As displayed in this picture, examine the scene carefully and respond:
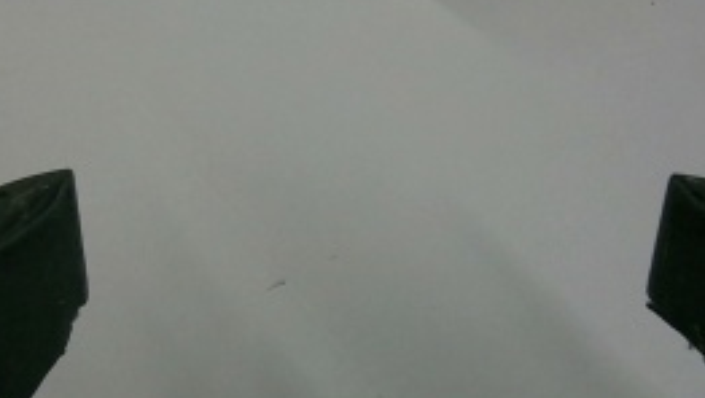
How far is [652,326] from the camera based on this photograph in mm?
183

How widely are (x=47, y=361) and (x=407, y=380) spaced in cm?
10.7

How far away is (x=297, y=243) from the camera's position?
0.595 feet

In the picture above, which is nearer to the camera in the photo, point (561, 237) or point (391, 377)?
point (391, 377)

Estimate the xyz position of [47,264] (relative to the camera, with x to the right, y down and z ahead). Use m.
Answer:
(-0.039, 0.008, 0.074)

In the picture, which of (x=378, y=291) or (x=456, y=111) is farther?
(x=456, y=111)

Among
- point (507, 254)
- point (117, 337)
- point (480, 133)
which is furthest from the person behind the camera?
point (480, 133)

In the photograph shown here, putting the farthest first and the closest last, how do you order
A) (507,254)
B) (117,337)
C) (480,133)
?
(480,133)
(507,254)
(117,337)

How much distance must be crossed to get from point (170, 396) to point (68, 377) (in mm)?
27

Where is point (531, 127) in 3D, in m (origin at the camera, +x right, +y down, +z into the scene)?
(0.067, -0.027, 0.223)

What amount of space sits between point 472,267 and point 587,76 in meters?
0.110

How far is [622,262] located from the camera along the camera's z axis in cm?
19.5

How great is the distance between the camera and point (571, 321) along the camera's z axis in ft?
0.592

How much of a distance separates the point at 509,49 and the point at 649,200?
0.269 feet

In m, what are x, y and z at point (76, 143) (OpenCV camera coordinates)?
(-0.093, -0.019, 0.190)

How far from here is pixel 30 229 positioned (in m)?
0.070

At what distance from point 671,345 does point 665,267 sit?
10.7cm

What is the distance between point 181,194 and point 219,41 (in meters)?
0.074

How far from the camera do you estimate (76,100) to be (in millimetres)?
200

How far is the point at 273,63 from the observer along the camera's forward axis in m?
0.224

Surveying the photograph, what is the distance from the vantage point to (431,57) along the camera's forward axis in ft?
0.780

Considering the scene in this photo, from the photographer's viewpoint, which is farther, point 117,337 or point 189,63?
point 189,63

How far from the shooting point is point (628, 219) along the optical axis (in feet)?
0.671
